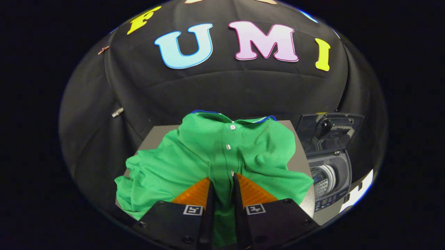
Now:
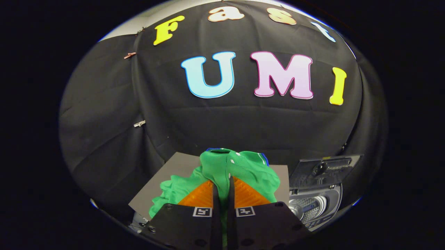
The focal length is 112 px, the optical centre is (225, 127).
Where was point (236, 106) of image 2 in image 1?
[217, 72]
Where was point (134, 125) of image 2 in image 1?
[112, 115]
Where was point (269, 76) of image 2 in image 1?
[250, 41]
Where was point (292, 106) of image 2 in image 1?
[278, 69]
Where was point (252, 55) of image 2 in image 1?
[230, 24]
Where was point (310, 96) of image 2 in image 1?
[296, 59]
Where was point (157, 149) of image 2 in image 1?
[141, 135]
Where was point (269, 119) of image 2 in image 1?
[254, 83]
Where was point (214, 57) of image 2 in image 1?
[189, 30]
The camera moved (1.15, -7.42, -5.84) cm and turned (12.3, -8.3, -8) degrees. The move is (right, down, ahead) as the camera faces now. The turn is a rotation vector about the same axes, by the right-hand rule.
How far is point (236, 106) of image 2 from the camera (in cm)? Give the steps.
In image 1: (217, 72)
Lens distortion: too large to triangulate
Estimated depth ≈ 65.6 cm
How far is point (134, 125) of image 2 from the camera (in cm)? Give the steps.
In image 1: (112, 115)
Lens distortion: too large to triangulate
Estimated depth ≈ 70.1 cm
